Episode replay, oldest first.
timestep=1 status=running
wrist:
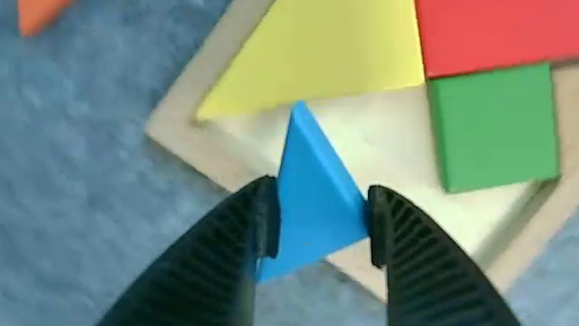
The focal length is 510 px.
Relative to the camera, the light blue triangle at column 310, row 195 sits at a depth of 0.114 m.
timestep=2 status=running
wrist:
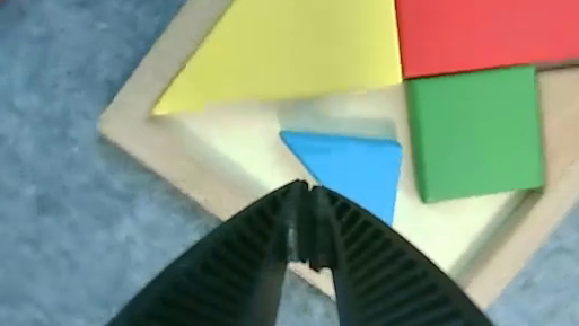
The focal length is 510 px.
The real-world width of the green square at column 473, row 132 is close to 0.035 m.
